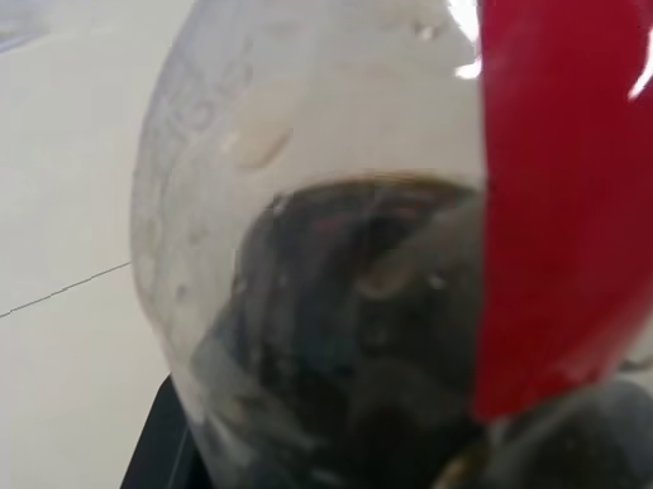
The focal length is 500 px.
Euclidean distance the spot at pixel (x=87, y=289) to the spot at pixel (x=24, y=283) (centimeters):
3.0
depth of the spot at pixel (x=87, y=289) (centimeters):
20.3
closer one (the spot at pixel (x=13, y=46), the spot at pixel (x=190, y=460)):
spot at pixel (x=190, y=460)
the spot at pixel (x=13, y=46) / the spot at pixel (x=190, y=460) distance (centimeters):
45.2
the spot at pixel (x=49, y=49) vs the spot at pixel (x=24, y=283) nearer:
spot at pixel (x=24, y=283)
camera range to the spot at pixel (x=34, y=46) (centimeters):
40.4
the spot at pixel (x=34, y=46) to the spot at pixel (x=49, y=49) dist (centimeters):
2.1
